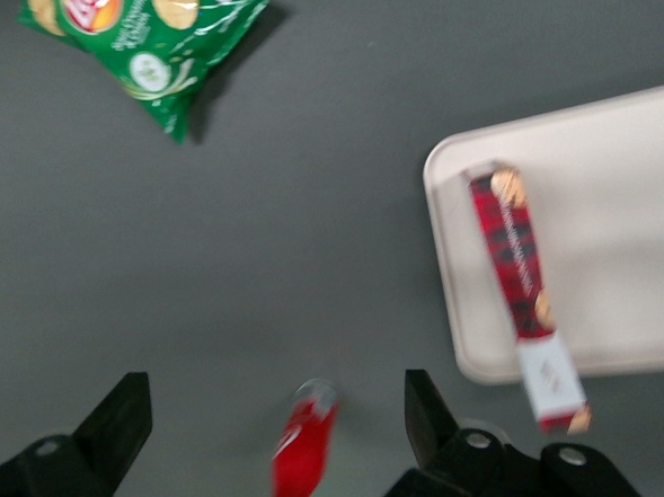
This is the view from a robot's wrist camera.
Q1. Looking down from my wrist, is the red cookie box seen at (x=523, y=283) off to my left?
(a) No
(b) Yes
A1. (a)

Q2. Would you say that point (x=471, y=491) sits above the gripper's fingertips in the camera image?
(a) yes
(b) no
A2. (b)

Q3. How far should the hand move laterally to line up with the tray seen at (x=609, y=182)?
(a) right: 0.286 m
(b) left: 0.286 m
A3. (a)

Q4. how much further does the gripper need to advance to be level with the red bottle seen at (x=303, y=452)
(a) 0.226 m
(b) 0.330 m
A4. (a)

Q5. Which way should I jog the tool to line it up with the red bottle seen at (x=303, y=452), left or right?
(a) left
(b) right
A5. (b)

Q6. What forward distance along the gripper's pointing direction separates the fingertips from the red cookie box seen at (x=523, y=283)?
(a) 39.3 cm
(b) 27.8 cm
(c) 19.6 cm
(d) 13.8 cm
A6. (c)

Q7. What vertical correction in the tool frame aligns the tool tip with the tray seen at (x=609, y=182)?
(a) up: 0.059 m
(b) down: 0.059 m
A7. (a)

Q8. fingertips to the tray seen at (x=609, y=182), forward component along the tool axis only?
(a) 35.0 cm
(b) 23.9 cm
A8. (b)

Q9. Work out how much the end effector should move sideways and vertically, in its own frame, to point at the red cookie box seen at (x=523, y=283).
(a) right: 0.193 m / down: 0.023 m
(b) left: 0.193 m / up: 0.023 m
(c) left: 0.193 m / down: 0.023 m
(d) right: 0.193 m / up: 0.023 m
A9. (a)

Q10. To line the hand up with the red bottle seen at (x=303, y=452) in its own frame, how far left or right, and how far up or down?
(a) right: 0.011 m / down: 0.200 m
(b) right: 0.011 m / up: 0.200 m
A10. (a)

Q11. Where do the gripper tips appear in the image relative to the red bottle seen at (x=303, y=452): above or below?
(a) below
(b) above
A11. (b)

